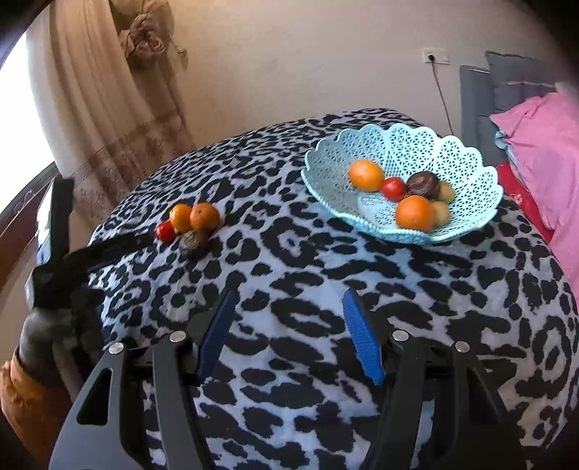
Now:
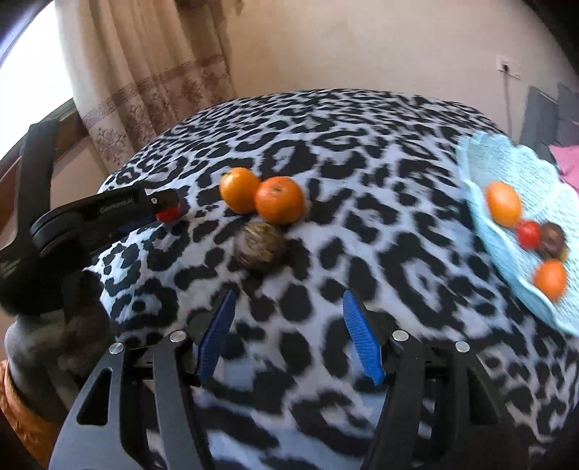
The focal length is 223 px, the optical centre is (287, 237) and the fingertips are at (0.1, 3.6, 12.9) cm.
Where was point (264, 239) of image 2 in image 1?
[193, 238]
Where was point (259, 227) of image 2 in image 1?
[191, 233]
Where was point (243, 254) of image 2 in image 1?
[183, 248]
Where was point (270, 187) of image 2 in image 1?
[196, 211]
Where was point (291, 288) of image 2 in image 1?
[209, 262]
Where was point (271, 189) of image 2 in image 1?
[196, 211]
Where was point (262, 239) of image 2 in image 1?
[192, 238]
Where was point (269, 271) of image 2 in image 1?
[199, 256]
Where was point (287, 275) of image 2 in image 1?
[209, 256]
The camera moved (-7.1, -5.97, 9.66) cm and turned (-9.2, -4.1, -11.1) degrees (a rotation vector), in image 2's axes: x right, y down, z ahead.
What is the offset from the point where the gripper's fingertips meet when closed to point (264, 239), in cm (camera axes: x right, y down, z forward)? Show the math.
Match in image 1: (193, 238)
Lens distortion: small
Corrected for the turn = (193, 238) rotated by (9.2, 4.1, 11.1) degrees = (215, 186)
Shift in y = 186 - 239 = -53 px
Pixels from centre = 186 - 237 = -51 px
Depth = (focal length * move down - pixels from centre * move ahead) / shift = (223 * (-5.97) - (-51) * 9.66) / (-53) = (-1331.31 - (-492.66)) / (-53) = -838.65 / (-53) = 15.8 cm
Right of the camera = (x - centre x) * depth / focal length = (264 - 287) * 15.8 / 223 = -1.6 cm
Down from the camera = (y - centre y) * depth / focal length = (239 - 237) * 15.8 / 223 = 0.1 cm
Offset = (right, down, depth) - fingertips = (-1.6, 0.1, 15.8) - (0.1, 3.6, 12.9) = (-1.7, -3.5, 2.9) cm
Between the fingers? no
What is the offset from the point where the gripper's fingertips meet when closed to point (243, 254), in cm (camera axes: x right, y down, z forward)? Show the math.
Match in image 1: (183, 248)
Lens distortion: small
Corrected for the turn = (183, 248) rotated by (9.2, 4.1, 11.1) degrees = (204, 194)
Shift in y = 194 - 254 = -60 px
Pixels from centre = 194 - 237 = -43 px
Depth = (focal length * move down - pixels from centre * move ahead) / shift = (223 * (-5.97) - (-43) * 9.66) / (-60) = (-1331.31 - (-415.38)) / (-60) = -915.93 / (-60) = 15.3 cm
Right of the camera = (x - centre x) * depth / focal length = (243 - 287) * 15.3 / 223 = -3.0 cm
Down from the camera = (y - centre y) * depth / focal length = (254 - 237) * 15.3 / 223 = 1.2 cm
Offset = (right, down, depth) - fingertips = (-3.0, 1.2, 15.3) - (0.1, 3.6, 12.9) = (-3.1, -2.4, 2.4) cm
Between the fingers? no
